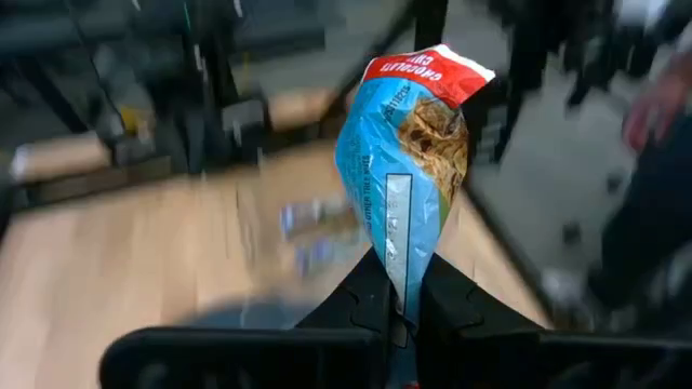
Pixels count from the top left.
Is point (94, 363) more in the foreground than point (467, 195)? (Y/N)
Y
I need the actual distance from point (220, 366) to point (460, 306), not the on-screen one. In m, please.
About 0.045 m
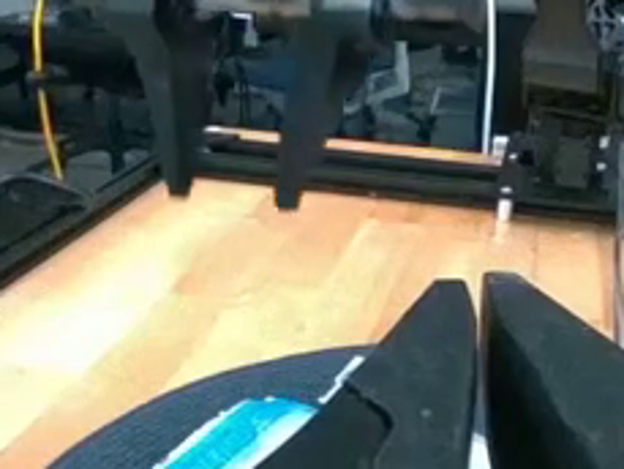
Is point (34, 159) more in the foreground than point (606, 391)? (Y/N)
N
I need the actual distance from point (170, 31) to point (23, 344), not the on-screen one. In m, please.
About 0.245 m
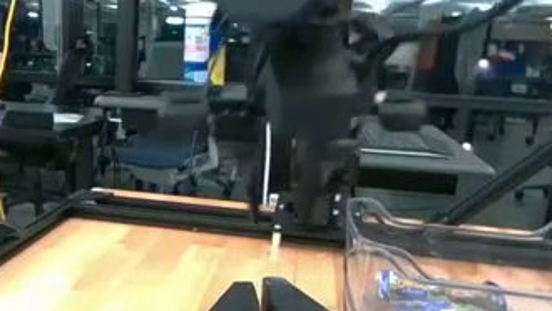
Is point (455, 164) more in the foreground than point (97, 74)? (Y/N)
Y
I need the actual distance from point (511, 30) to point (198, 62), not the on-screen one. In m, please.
About 2.664 m
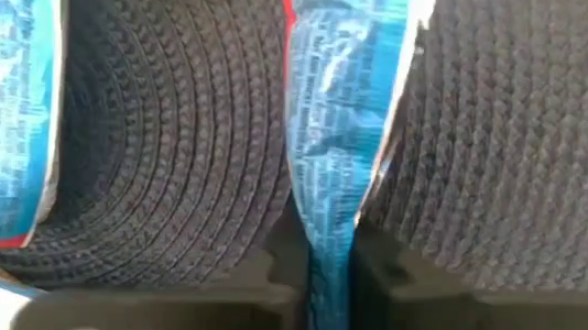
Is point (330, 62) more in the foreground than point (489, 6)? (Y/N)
Y
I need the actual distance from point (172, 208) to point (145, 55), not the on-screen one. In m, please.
About 0.048 m
